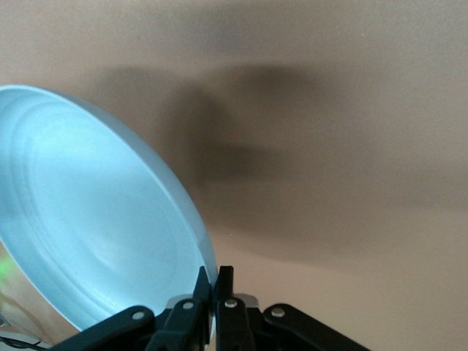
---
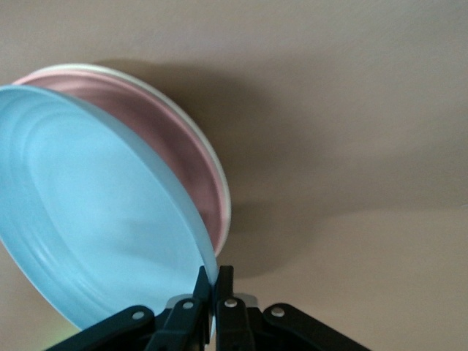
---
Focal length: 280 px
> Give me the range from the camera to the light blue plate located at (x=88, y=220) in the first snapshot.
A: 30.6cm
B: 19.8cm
B: 19.8cm
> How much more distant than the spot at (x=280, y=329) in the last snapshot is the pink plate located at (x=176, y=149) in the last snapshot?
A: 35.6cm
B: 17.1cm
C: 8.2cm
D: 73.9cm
C: 8.2cm
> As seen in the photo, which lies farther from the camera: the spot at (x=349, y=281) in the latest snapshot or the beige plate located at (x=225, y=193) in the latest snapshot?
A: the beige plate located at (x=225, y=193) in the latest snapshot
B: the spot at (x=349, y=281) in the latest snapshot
B: the spot at (x=349, y=281) in the latest snapshot
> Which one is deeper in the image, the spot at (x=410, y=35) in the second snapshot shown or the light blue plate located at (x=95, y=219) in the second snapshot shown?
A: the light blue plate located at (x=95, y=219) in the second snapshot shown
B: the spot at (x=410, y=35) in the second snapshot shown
A: the light blue plate located at (x=95, y=219) in the second snapshot shown
